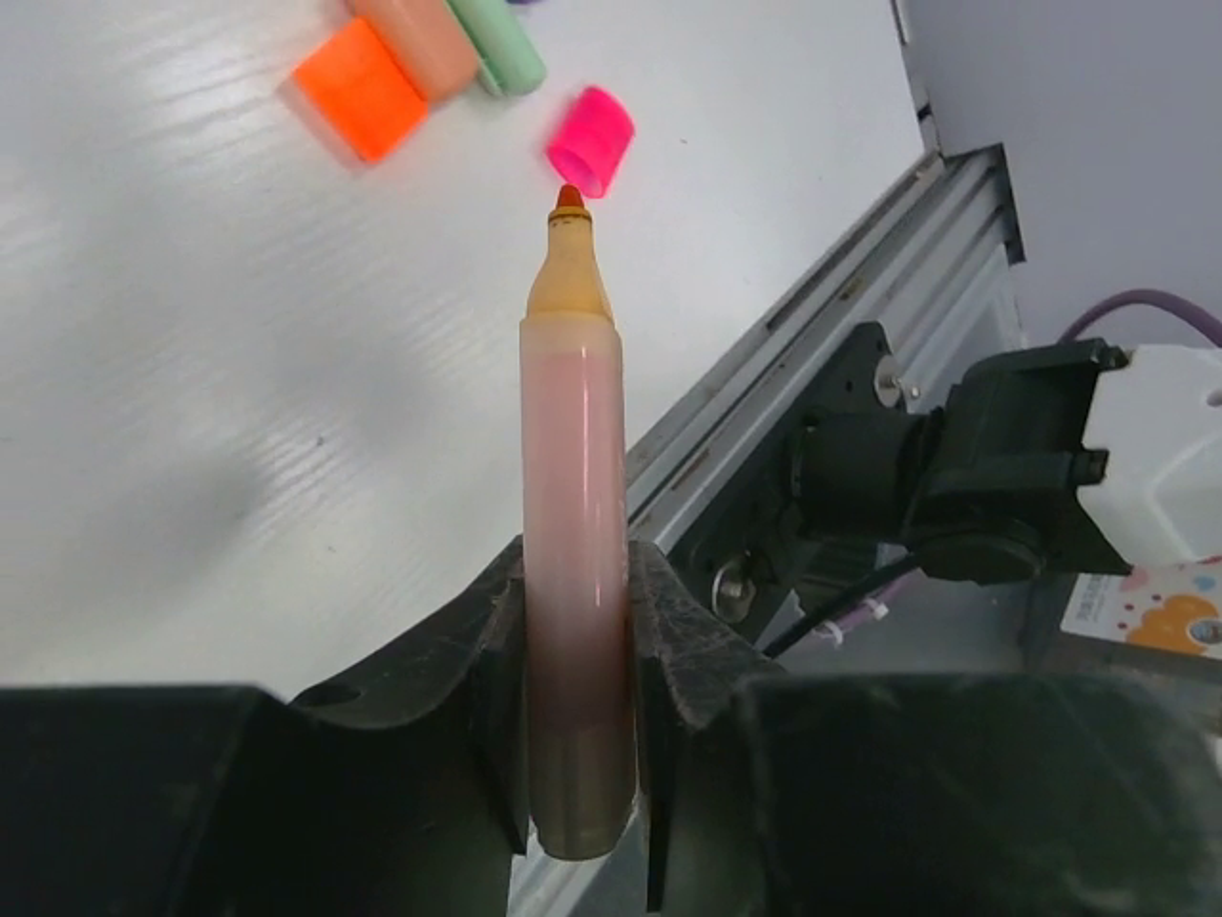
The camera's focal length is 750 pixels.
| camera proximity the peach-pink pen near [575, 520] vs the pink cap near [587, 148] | The peach-pink pen |
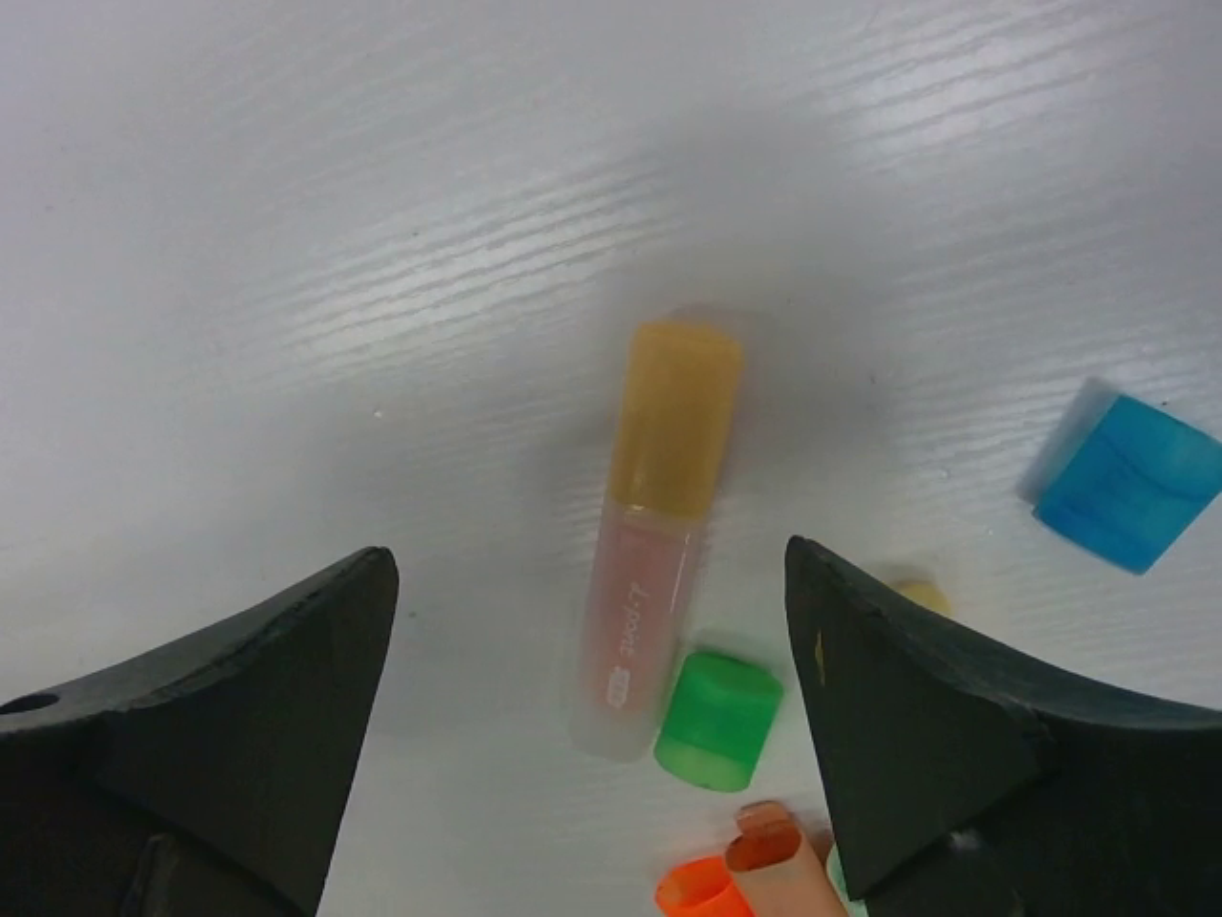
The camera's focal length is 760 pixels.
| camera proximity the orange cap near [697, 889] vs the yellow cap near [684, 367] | The yellow cap |
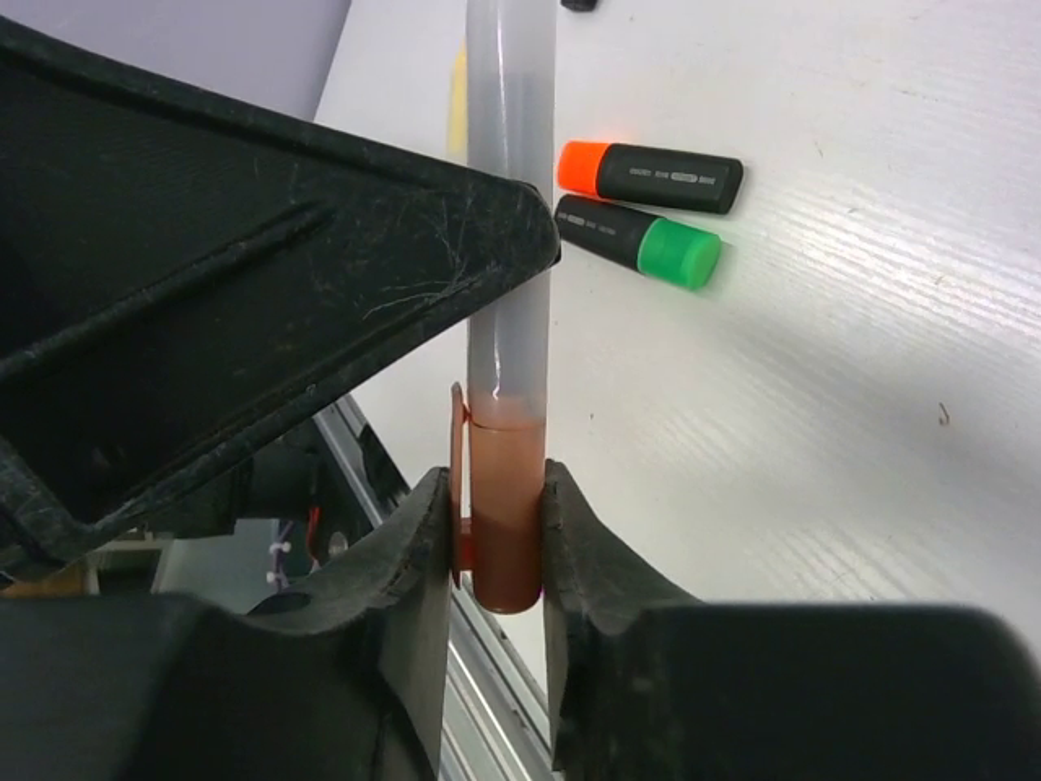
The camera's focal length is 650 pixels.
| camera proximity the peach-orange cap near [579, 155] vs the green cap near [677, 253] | The green cap |
